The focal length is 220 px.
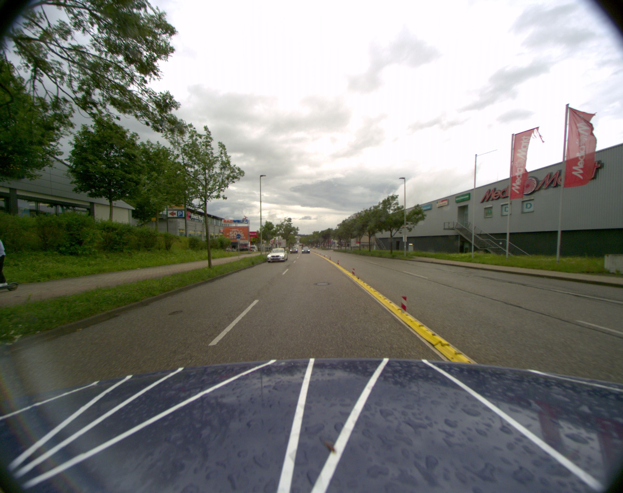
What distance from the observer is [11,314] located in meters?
4.84

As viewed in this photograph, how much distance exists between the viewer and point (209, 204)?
38.2 feet

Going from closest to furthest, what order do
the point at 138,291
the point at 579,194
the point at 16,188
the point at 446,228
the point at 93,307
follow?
the point at 93,307 → the point at 138,291 → the point at 16,188 → the point at 579,194 → the point at 446,228

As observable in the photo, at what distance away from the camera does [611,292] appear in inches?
327

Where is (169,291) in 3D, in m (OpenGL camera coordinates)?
(-5.26, -1.58, -8.04)

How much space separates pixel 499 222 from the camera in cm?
2943

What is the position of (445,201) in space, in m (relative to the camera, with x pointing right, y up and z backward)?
(24.22, 8.59, -39.87)

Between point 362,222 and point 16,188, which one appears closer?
point 16,188

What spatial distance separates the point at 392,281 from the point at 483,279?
5.22 meters

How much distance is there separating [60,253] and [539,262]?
3168cm

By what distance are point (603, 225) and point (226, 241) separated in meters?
43.1

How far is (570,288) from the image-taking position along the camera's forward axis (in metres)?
9.07

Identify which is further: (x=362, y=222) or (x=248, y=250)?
(x=248, y=250)

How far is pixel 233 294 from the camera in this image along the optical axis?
26.5 feet

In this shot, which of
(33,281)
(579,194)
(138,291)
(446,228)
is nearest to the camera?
(138,291)

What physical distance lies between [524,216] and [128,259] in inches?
1607

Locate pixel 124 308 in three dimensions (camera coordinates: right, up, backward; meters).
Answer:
(-5.14, -1.64, -5.97)

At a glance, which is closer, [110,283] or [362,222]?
[110,283]

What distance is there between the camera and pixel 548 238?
23838 millimetres

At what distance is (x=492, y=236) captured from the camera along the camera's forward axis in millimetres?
30719

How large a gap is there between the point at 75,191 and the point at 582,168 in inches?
1455

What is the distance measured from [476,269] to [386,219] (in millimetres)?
15713

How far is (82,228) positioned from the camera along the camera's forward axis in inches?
542
